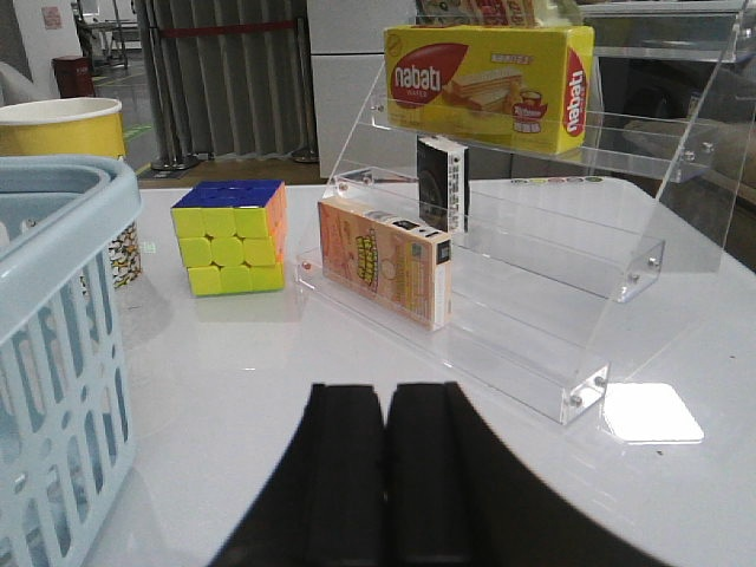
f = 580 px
width (the yellow wafer box): 8.9 cm.
the yellow wafer box depth: 47.7 cm.
